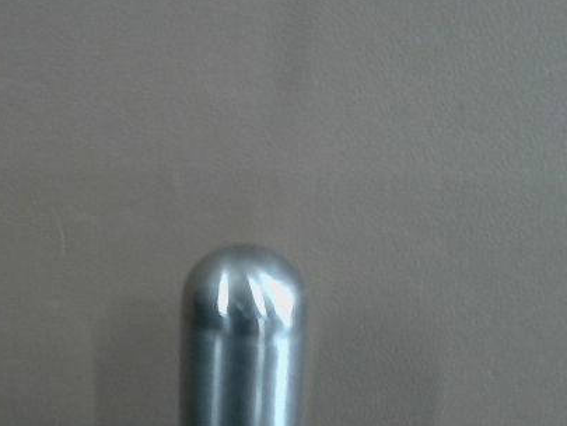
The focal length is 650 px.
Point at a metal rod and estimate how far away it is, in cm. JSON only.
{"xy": [244, 293], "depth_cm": 16.8}
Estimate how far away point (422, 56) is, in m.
0.152
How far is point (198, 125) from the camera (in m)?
0.164
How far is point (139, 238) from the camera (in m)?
0.174
